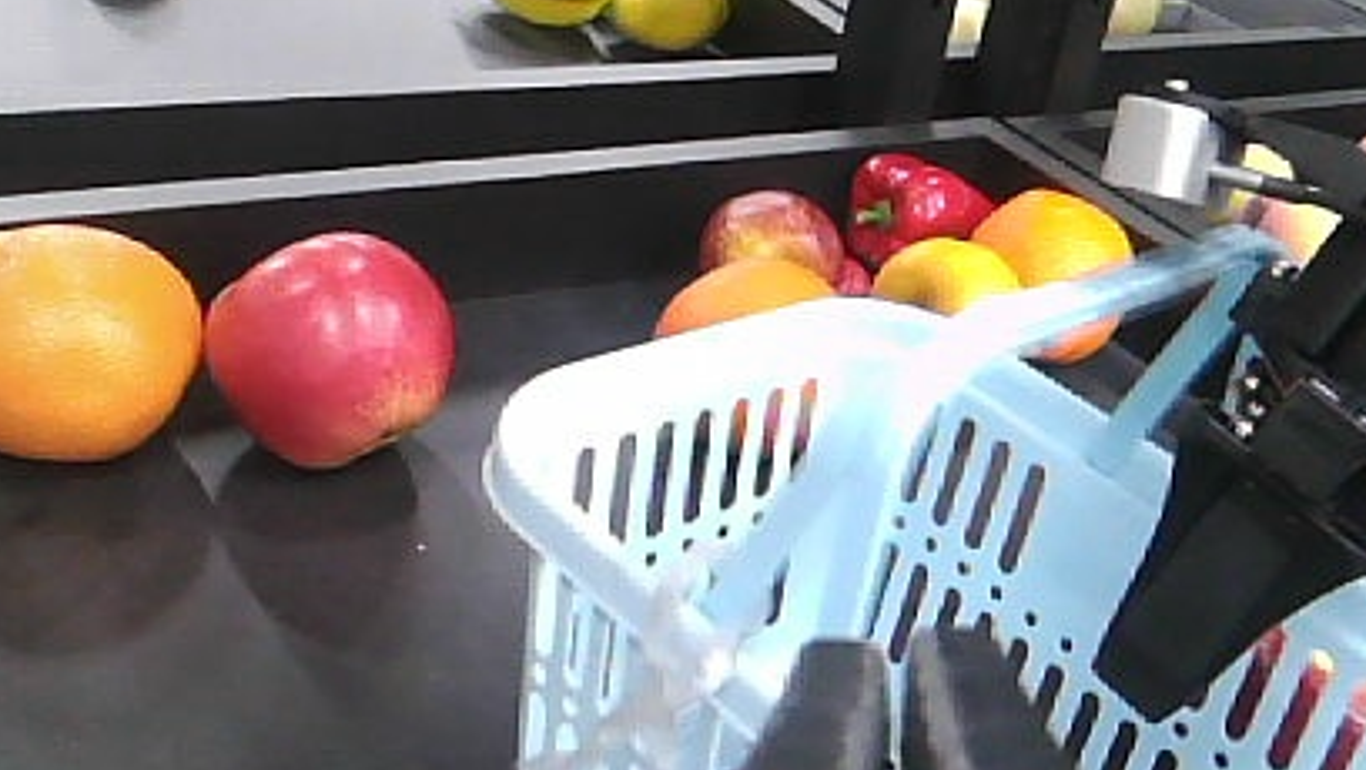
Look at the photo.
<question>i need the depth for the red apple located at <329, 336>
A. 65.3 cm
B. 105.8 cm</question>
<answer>A</answer>
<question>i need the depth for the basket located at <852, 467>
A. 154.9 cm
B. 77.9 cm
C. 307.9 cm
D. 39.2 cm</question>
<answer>D</answer>
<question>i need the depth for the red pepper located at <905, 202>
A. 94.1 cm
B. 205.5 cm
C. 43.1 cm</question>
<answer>A</answer>
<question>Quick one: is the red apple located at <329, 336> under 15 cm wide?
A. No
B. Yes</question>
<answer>B</answer>
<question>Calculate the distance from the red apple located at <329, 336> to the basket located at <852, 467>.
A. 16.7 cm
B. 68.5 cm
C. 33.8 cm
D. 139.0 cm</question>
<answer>C</answer>
